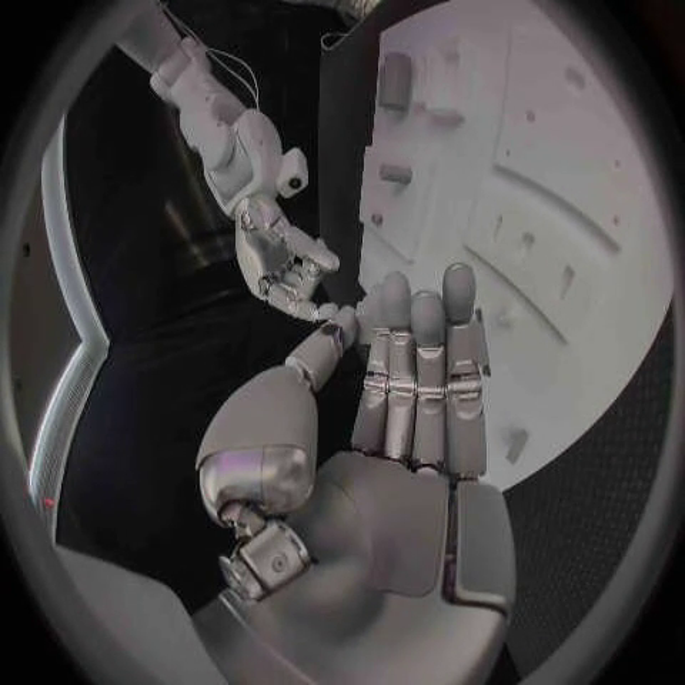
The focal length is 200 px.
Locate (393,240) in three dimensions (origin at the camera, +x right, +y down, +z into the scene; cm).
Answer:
(6.6, -11.4, 24.8)

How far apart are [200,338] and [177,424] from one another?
0.506 m

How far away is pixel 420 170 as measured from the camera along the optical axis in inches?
6.73

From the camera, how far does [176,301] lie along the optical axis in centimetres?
111.9

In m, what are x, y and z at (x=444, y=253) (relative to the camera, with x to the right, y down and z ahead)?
(0.107, -0.078, 0.185)

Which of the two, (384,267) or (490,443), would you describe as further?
(384,267)

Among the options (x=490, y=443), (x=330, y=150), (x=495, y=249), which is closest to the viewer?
(x=495, y=249)

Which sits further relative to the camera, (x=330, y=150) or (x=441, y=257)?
(x=330, y=150)

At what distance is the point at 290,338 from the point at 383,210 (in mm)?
859

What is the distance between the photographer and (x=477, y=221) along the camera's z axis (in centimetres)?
13.4

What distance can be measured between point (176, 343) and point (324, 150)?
1.287 meters

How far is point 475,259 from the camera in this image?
0.151 metres

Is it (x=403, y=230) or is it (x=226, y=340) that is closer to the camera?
(x=403, y=230)

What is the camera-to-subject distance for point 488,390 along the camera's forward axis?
0.528 feet

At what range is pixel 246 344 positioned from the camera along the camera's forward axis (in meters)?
0.995

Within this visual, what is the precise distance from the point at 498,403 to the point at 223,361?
1.115m

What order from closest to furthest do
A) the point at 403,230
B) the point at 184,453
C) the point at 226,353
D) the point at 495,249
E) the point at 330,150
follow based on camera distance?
the point at 495,249 → the point at 403,230 → the point at 330,150 → the point at 184,453 → the point at 226,353

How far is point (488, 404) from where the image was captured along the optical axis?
0.163 m

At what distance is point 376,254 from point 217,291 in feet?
4.415

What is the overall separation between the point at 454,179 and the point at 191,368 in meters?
1.236

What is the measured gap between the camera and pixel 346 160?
35.2 cm

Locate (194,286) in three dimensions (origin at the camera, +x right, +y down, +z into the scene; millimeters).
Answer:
(-1097, -335, 1136)

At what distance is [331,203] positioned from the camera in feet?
1.590
